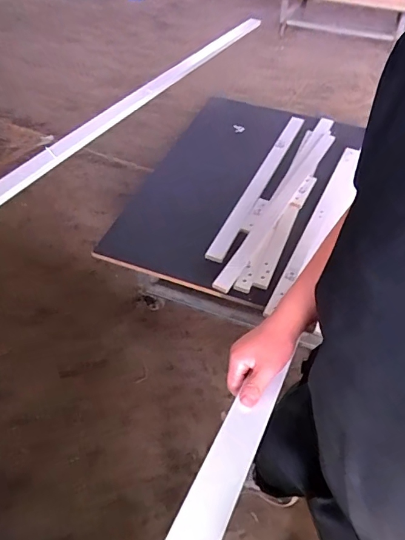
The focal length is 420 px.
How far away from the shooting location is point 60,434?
1.491 m

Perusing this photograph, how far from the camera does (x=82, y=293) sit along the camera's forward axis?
80.19 inches

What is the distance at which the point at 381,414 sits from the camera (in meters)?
0.300

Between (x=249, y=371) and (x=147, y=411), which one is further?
(x=147, y=411)

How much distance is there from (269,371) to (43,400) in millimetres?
1394

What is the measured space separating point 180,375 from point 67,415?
0.444 metres

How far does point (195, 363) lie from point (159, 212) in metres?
0.677

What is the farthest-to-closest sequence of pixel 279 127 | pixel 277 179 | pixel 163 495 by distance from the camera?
pixel 279 127
pixel 277 179
pixel 163 495

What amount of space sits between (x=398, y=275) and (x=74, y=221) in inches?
90.54

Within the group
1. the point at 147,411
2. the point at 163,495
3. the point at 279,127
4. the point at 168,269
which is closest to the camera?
the point at 163,495

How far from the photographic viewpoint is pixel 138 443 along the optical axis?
1.489m

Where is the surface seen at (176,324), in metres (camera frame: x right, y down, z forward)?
(-0.113, 0.233, 1.798)

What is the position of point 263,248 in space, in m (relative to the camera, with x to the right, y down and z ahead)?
(0.214, -0.076, 1.472)

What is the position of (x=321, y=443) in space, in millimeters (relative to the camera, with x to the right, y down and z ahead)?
(123, 178, 431)

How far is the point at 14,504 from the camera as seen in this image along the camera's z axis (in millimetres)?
1323

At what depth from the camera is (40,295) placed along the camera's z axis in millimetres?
1936

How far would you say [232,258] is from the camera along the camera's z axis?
1412mm

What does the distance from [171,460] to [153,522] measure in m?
0.194

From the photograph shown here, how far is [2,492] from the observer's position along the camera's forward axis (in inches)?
52.99

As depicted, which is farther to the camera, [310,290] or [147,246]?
[147,246]

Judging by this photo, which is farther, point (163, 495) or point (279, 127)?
point (279, 127)

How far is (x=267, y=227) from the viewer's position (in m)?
1.525

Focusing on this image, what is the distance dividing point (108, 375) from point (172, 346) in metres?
0.282
